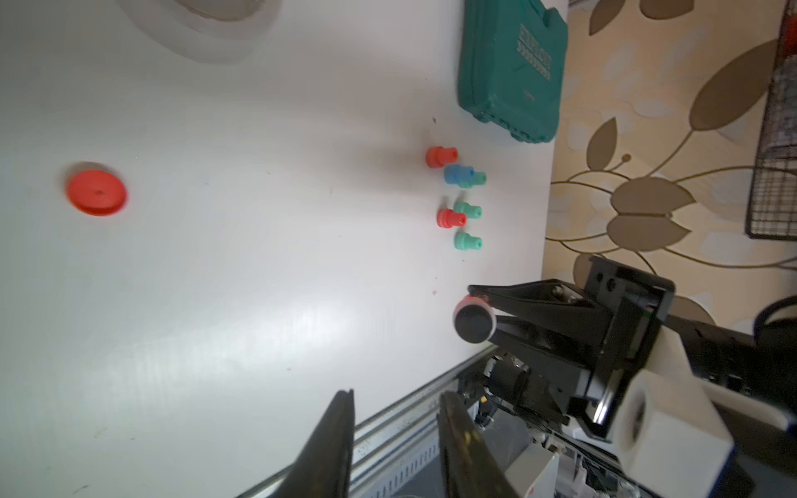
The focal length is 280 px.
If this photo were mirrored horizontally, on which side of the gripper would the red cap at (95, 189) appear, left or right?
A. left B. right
B
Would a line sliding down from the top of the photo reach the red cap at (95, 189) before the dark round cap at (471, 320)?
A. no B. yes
B
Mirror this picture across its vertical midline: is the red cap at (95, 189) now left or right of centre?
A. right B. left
A
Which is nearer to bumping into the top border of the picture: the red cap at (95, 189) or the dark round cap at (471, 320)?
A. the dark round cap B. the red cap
B
